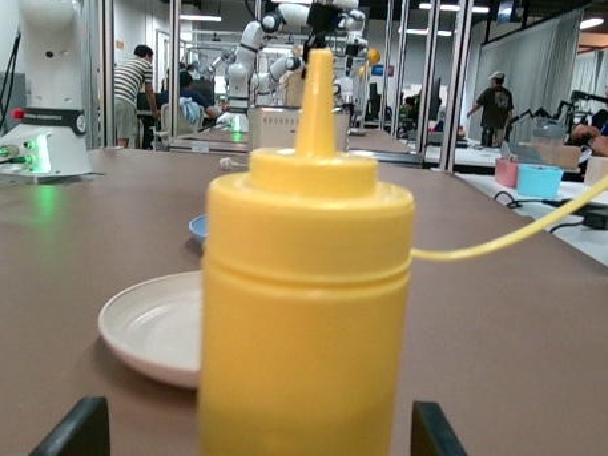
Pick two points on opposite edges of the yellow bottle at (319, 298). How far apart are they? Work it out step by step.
True size ≈ 5.5 cm
Endpoints: (204, 292), (405, 304)
Apparent size = √((405 − 204)² + (304 − 292)²) = 201 px
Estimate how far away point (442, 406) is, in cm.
33.5
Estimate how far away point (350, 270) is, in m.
0.126
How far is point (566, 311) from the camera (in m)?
0.517
